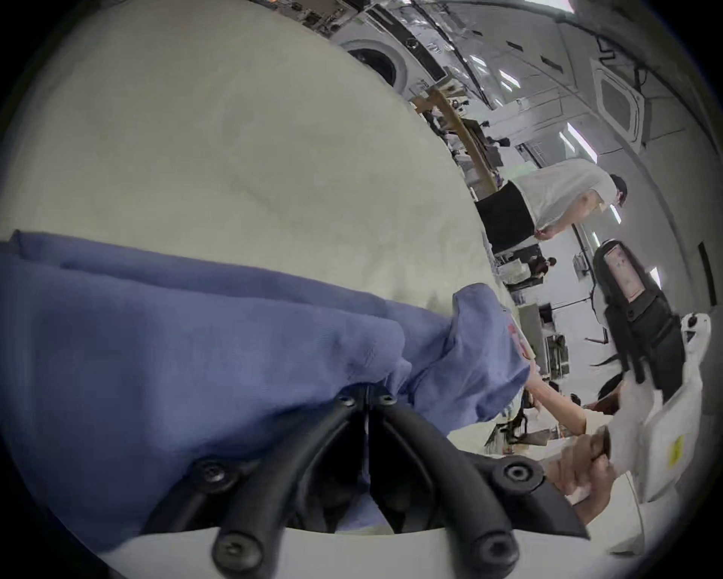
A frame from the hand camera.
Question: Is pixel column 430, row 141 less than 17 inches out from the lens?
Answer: No.

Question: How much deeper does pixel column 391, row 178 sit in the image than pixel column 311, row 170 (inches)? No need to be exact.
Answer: Approximately 4 inches.

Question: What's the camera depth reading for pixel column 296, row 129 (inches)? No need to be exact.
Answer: Approximately 5 inches.

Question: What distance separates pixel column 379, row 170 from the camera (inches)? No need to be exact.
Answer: Approximately 8 inches.

